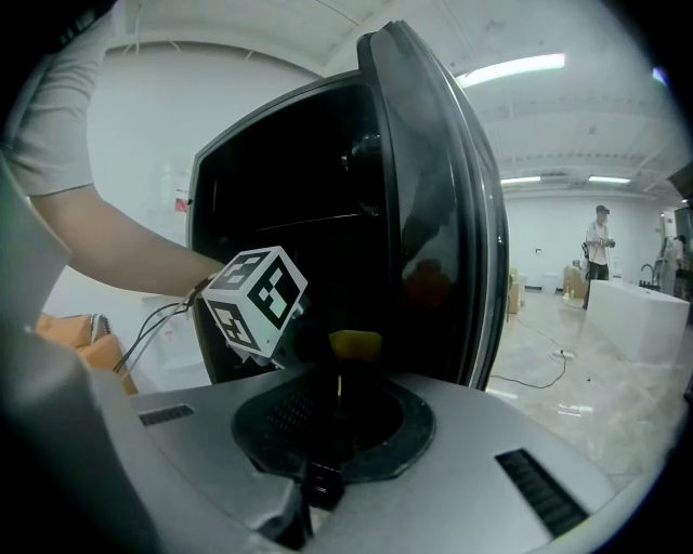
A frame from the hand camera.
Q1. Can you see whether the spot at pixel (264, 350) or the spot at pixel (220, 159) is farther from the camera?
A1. The spot at pixel (220, 159).

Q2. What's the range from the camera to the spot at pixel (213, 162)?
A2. 20.8cm.

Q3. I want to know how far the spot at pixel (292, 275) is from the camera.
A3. 15.9cm.

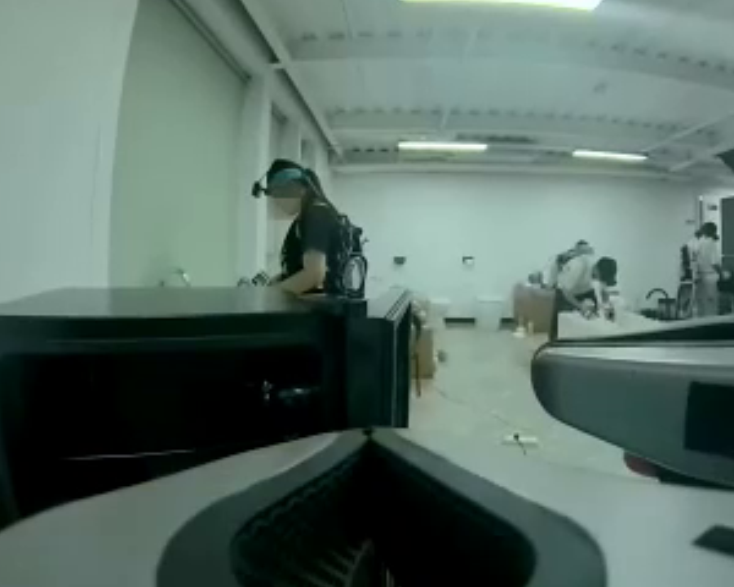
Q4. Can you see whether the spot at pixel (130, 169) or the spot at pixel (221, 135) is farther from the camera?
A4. The spot at pixel (221, 135).

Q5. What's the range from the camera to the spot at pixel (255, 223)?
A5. 269.4cm.

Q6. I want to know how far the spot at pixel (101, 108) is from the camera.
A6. 104.9cm.

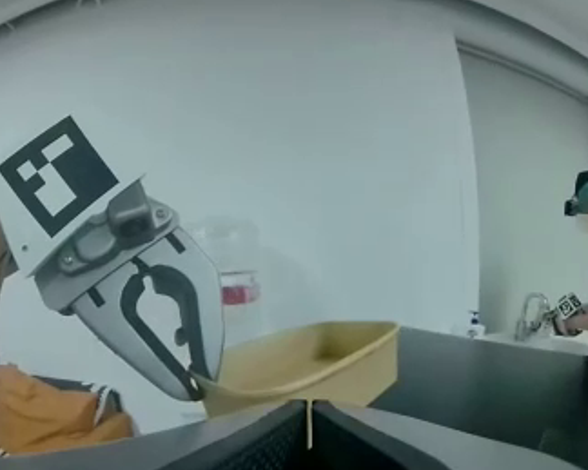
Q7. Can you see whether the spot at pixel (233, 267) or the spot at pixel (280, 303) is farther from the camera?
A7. The spot at pixel (280, 303).

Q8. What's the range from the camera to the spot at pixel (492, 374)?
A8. 26.2cm.

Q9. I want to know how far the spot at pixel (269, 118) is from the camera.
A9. 109.6cm.

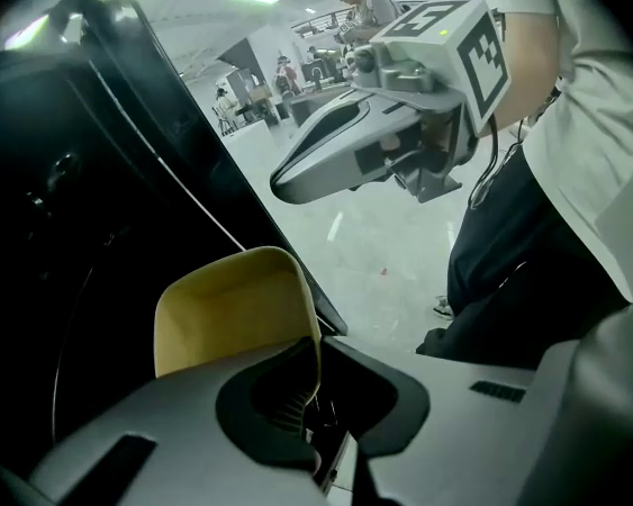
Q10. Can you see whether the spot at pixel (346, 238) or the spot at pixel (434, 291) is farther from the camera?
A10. The spot at pixel (346, 238).

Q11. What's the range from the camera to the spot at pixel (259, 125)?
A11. 213.7cm.

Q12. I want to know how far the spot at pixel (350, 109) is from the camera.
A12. 10.9cm.

